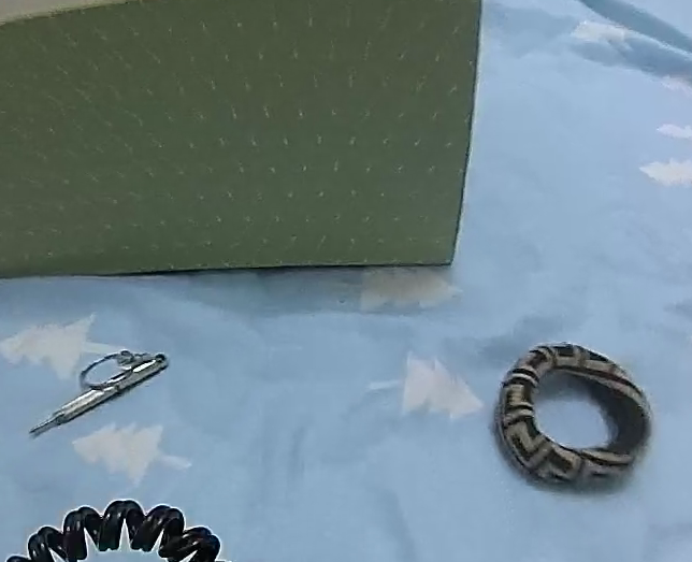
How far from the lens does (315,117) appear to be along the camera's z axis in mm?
206

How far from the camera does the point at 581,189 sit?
0.941 ft

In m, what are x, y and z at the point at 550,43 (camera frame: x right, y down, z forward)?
(0.140, -0.161, 0.408)

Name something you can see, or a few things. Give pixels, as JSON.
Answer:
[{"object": "patterned brown-and-black ring-shaped band", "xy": [573, 416]}]

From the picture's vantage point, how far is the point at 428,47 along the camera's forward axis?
19.0cm

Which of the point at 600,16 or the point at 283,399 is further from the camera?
the point at 600,16

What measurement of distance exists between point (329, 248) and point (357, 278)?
0.015 metres

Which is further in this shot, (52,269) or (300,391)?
(52,269)

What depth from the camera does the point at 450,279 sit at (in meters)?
0.243

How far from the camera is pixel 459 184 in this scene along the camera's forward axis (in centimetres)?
22.4

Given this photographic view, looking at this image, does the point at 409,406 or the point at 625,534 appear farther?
the point at 409,406

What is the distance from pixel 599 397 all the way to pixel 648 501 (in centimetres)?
3.8

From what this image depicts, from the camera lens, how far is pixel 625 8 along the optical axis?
1.538 feet

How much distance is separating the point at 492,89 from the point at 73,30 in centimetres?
24.2

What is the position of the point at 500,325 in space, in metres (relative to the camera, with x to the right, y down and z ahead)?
(0.054, 0.014, 0.225)

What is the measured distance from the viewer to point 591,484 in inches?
7.02

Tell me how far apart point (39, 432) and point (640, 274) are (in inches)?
9.02

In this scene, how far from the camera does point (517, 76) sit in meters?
0.372
